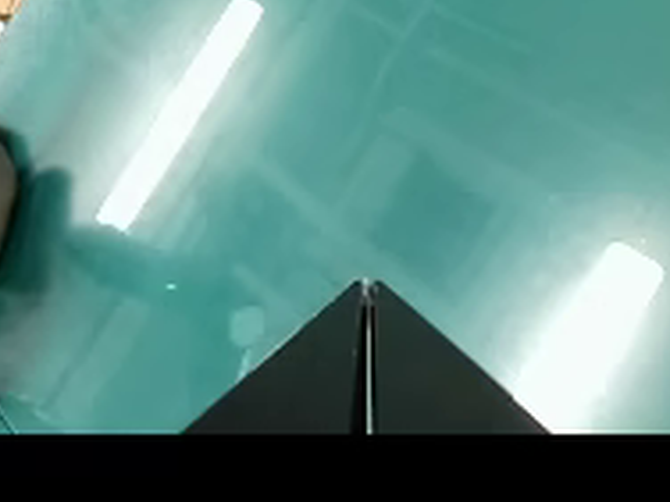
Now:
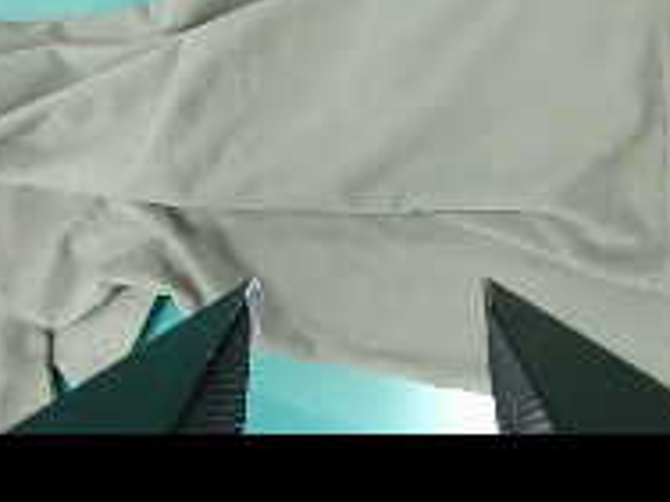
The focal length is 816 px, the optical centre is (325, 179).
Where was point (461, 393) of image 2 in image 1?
out of view
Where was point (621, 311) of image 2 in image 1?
out of view
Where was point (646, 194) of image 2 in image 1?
out of view
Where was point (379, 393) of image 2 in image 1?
out of view
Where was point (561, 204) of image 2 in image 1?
out of view
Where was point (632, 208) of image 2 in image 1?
out of view
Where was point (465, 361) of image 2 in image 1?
out of view
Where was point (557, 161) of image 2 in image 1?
out of view
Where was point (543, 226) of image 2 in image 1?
out of view
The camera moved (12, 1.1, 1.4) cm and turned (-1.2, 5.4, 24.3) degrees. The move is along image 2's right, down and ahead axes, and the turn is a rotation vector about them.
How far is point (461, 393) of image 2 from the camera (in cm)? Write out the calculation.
In image 1: out of view, so can't triangulate
Depth ≈ 38.1 cm
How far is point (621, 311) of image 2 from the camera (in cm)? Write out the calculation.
In image 1: out of view, so can't triangulate
Depth ≈ 34.3 cm
